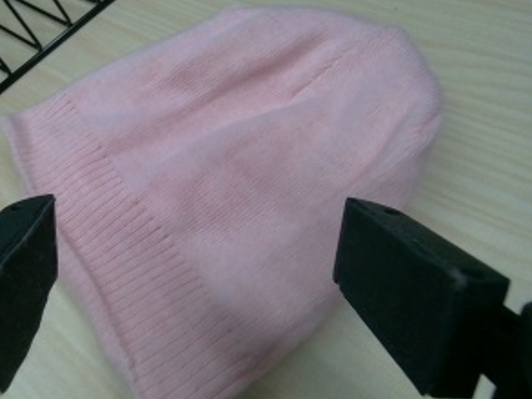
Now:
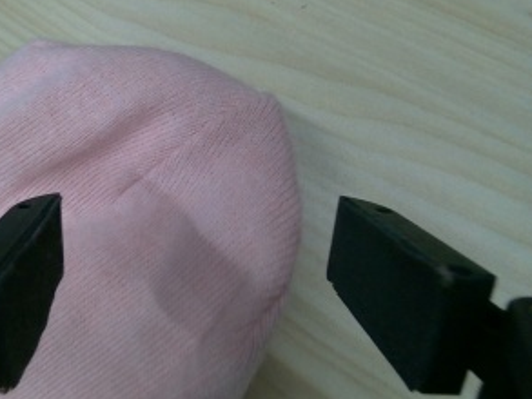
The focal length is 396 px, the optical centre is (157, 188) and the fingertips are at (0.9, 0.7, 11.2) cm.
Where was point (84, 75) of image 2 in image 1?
[273, 18]
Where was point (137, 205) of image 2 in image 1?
[308, 99]
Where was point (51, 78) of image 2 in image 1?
[250, 20]
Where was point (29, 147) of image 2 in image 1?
[236, 57]
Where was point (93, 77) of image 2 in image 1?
[279, 18]
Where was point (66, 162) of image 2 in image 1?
[262, 65]
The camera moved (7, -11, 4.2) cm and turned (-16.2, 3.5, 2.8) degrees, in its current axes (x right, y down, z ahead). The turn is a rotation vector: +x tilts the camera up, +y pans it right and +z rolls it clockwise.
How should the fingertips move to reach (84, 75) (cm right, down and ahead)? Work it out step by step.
In image 1: (273, 18)
Lens distortion: small
Without the rotation = (273, 18) rotated by (16.2, -3.5, -2.8) degrees = (253, -139)
Disparity in y = -139 - 75 = -214 px
Pixels from centre = -139 - 188 = -327 px
Depth = (focal length × move down - pixels from centre × move ahead) / disparity = (396 × (-11) - (-327) × 4.2) / (-214) = (-4356 - (-1373.4)) / (-214) = -2982.6 / (-214) = 13.9 cm
Right of the camera = (x - centre x) × depth / focal length = (84 - 157) × 13.9 / 396 = -2.6 cm
Down from the camera = (y - centre y) × depth / focal length = (75 - 188) × 13.9 / 396 = -4.0 cm
Offset = (right, down, depth) - fingertips = (-2.6, -4.0, 13.9) - (0.9, 0.7, 11.2) = (-3.5, -4.7, 2.7) cm
Between the fingers? no
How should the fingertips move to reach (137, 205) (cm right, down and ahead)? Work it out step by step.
In image 1: (308, 99)
Lens distortion: small
Without the rotation = (308, 99) rotated by (16.2, -3.5, -2.8) degrees = (289, -34)
Disparity in y = -34 - 205 = -239 px
Pixels from centre = -34 - 188 = -222 px
Depth = (focal length × move down - pixels from centre × move ahead) / disparity = (396 × (-11) - (-222) × 4.2) / (-239) = (-4356 - (-932.4)) / (-239) = -3423.6 / (-239) = 14.3 cm
Right of the camera = (x - centre x) × depth / focal length = (137 - 157) × 14.3 / 396 = -0.7 cm
Down from the camera = (y - centre y) × depth / focal length = (205 - 188) × 14.3 / 396 = 0.6 cm
Offset = (right, down, depth) - fingertips = (-0.7, 0.6, 14.3) - (0.9, 0.7, 11.2) = (-1.6, -0.1, 3.1) cm
Between the fingers? no
